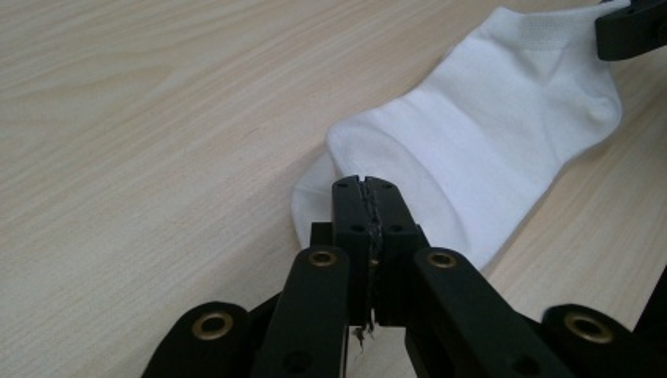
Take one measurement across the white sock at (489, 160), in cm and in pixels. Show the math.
Actual size ≈ 8.6 cm
Endpoints: (429, 75), (527, 212)
Apparent size = √((527 - 429)² + (212 - 75)²) = 168 px
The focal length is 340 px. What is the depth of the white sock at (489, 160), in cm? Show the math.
Depth = focal length × actual size / apparent size = 340 × 8.6 / 168 = 17.4 cm
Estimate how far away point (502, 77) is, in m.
0.18
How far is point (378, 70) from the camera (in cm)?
20.0
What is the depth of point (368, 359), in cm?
12.6
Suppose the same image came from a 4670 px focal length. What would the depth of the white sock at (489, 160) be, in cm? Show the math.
Depth = focal length × actual size / apparent size = 4670 × 8.6 / 168 = 239.1 cm
